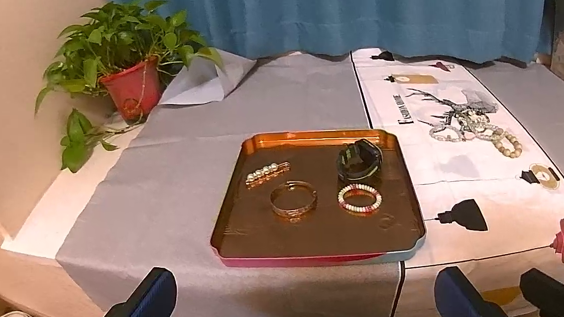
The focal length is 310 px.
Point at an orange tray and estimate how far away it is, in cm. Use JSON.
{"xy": [250, 235], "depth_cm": 37.8}
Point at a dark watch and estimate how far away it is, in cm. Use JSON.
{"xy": [358, 161], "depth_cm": 44.9}
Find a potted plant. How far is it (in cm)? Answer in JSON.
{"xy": [130, 49], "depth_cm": 59.1}
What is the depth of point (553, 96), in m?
0.605
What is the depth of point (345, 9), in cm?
73.2
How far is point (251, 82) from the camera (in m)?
0.773
